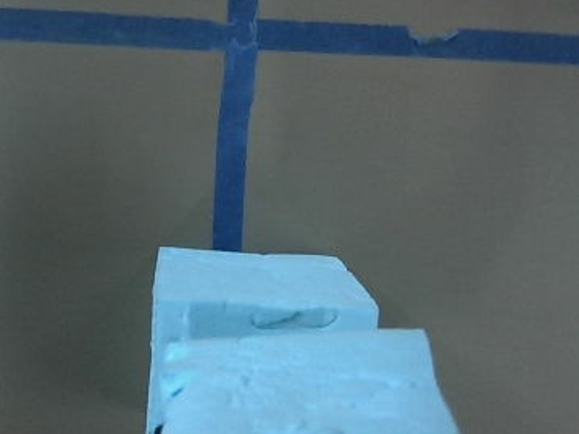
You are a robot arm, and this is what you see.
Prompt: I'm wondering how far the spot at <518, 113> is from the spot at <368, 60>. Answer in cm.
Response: 5.3

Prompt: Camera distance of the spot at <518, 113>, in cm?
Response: 25.0

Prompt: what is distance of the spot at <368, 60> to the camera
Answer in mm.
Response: 240

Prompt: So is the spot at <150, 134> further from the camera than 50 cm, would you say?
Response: no

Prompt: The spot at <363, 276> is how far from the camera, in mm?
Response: 255

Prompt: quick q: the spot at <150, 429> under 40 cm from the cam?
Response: yes

